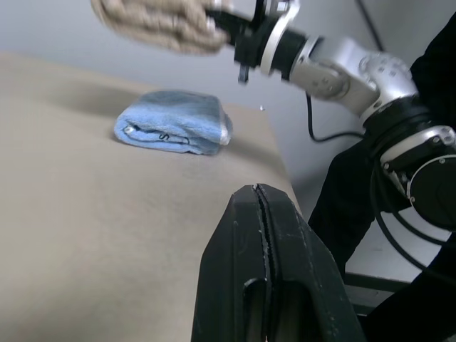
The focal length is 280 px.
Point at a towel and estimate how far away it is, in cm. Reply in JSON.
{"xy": [173, 121], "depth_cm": 39.2}
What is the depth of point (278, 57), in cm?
29.8
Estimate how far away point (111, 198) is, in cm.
28.9
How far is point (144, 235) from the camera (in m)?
0.25
